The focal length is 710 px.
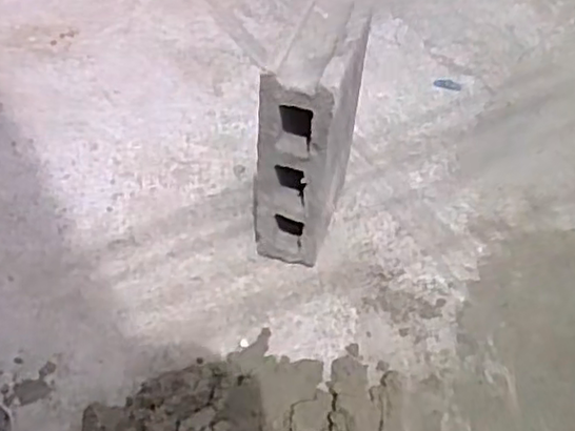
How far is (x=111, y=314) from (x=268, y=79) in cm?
46.7

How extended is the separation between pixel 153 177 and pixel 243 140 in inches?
7.31

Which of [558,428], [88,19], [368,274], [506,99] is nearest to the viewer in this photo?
[558,428]

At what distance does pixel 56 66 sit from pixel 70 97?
0.09 metres

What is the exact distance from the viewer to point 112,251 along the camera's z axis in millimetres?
1157

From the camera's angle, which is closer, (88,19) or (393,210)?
(393,210)

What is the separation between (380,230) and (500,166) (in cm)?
27.6

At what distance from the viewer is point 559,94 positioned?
144.8 cm

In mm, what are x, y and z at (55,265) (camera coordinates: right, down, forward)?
(-376, 81, 1138)

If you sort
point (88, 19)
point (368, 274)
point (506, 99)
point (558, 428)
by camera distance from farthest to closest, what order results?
point (88, 19), point (506, 99), point (368, 274), point (558, 428)

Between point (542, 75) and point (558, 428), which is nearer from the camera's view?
point (558, 428)

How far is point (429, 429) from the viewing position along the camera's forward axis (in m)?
1.01

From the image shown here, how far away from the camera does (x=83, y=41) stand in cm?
151.1

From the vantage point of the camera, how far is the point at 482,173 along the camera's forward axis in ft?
4.25

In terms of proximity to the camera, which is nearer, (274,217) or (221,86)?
(274,217)

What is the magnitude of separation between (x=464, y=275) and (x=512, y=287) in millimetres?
77

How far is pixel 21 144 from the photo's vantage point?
128.9 cm

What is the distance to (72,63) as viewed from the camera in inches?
56.58

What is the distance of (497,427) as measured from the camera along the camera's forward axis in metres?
1.02

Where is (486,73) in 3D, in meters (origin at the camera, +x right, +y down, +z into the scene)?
(0.404, -0.291, 1.449)

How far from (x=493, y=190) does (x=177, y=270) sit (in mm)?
578

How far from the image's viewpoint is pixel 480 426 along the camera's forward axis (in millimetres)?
1018

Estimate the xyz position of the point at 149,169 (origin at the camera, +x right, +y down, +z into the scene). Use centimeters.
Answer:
(-25.1, -8.3, 127.8)
